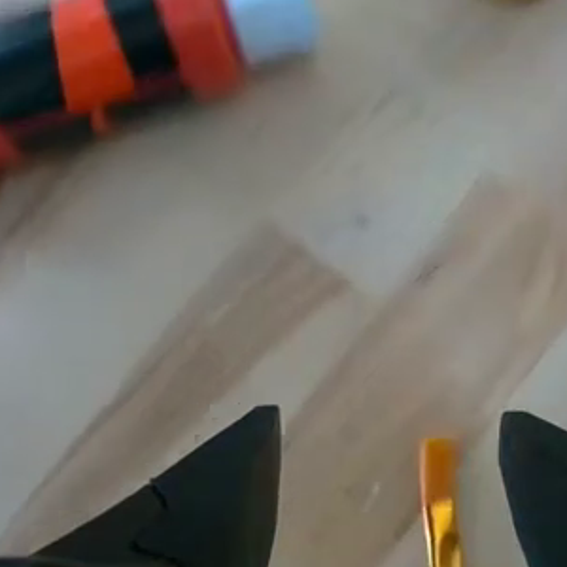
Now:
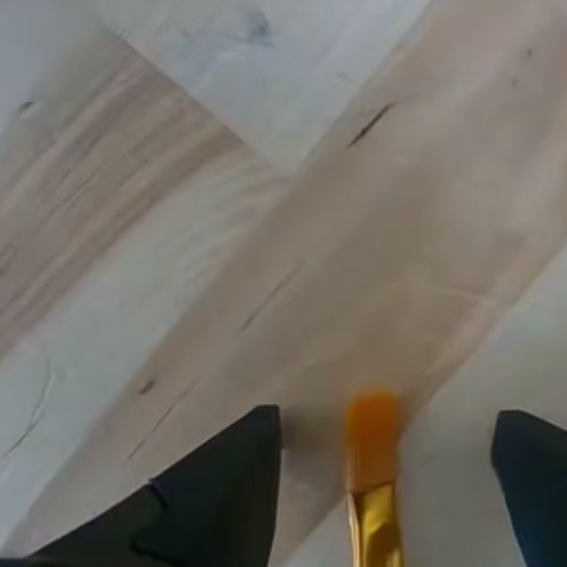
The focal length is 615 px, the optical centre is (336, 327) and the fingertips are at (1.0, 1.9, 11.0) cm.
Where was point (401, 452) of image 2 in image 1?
[458, 479]
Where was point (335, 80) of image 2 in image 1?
[405, 249]
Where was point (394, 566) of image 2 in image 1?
[456, 561]
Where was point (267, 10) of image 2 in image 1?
[365, 212]
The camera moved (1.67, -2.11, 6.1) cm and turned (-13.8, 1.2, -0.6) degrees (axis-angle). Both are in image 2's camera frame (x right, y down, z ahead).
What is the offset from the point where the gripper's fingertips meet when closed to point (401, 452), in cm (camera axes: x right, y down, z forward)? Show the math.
Same point in image 1: (458, 479)
Lens distortion: small
Without the rotation = (458, 479) rotated by (13.8, -1.2, 0.6) degrees = (440, 329)
Disparity in y = 329 - 452 = -123 px
Pixels from centre = 329 - 327 = 2 px
Depth = (focal length * move down - pixels from centre * move ahead) / disparity = (615 * (-2.11) - 2 * 6.1) / (-123) = (-1297.65 - 12.2) / (-123) = -1309.85 / (-123) = 10.6 cm
Right of the camera = (x - centre x) * depth / focal length = (401 - 336) * 10.6 / 615 = 1.1 cm
Down from the camera = (y - centre y) * depth / focal length = (452 - 327) * 10.6 / 615 = 2.2 cm
From the fingertips = (right, down, depth) - fingertips = (1.1, 2.2, 10.6) - (1.0, 1.9, 11.0) = (0.1, 0.3, -0.4) cm
Is that point where the fingertips would close? yes
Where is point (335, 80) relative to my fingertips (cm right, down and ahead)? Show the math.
Same point in image 1: (405, 249)
Lens distortion: small
Without the rotation = (405, 249) rotated by (13.8, -1.2, 0.6) degrees = (397, 92)
Disparity in x = 397 - 335 = 62 px
Pixels from centre = 397 - 336 = 61 px
Depth = (focal length * move right - pixels from centre * move ahead) / disparity = (615 * 1.67 - 61 * 6.1) / 62 = (1027.05 - 372.1) / 62 = 654.95 / 62 = 10.6 cm
Right of the camera = (x - centre x) * depth / focal length = (335 - 336) * 10.6 / 615 = 0.0 cm
Down from the camera = (y - centre y) * depth / focal length = (80 - 327) * 10.6 / 615 = -4.3 cm
From the fingertips = (right, down, depth) - fingertips = (0.0, -4.3, 10.6) - (1.0, 1.9, 11.0) = (-1.0, -6.2, -0.4) cm
Is that point where the fingertips would close? no
